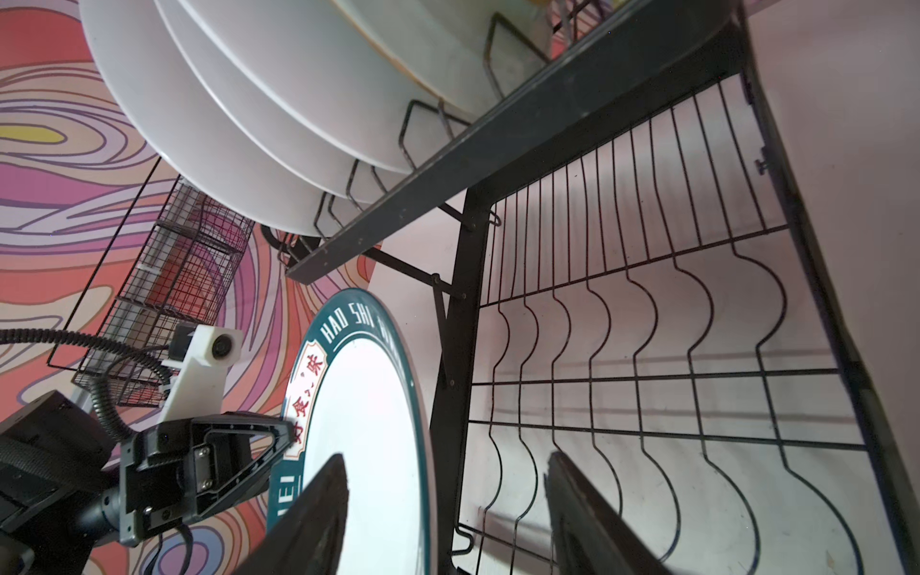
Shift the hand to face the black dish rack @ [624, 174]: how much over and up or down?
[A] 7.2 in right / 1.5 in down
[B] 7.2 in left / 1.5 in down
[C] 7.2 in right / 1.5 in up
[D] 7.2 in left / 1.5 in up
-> C
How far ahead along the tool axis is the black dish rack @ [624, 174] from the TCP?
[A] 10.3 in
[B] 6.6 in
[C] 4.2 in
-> A
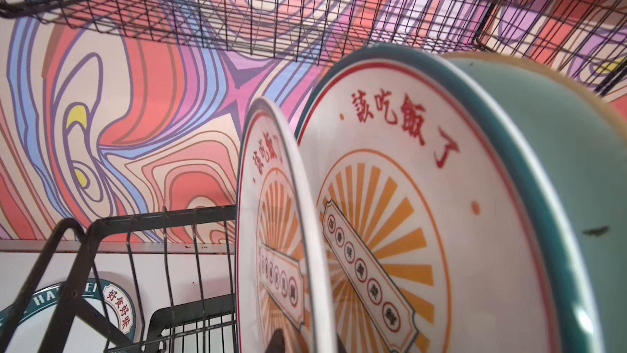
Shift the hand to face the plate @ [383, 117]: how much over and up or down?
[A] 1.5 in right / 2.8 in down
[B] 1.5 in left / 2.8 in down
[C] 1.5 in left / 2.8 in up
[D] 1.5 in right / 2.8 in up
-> D
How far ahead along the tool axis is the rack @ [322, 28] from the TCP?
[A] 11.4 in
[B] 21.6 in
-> A
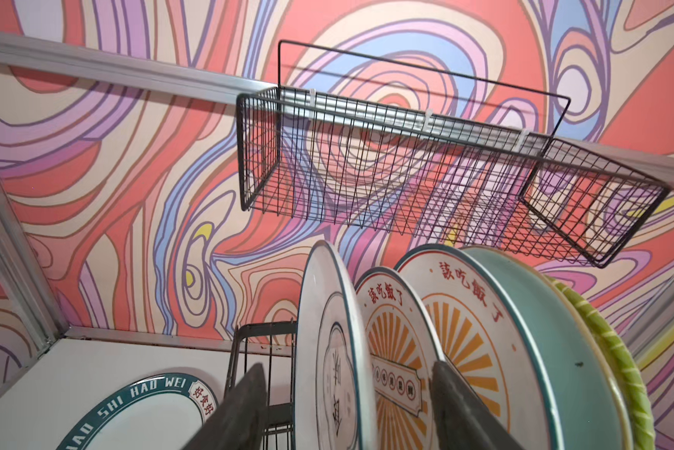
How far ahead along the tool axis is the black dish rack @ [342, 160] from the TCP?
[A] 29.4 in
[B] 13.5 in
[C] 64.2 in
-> B
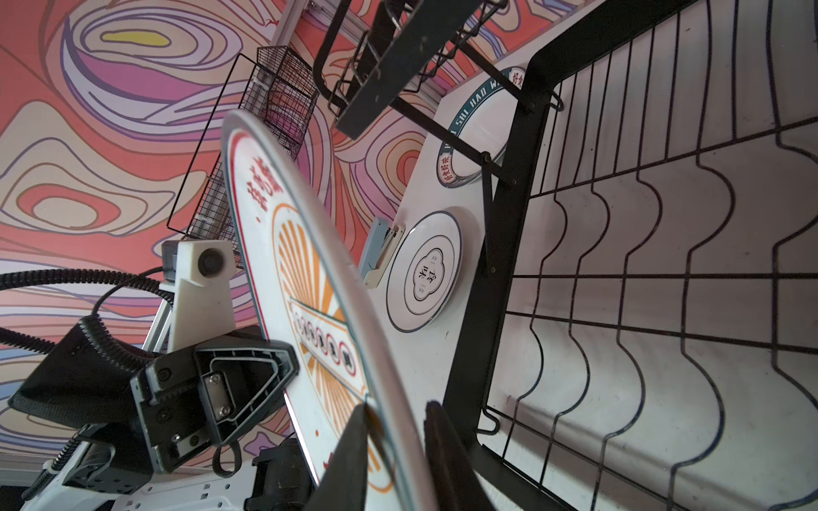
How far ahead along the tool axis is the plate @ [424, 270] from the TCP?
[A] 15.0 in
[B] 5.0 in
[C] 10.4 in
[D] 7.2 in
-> A
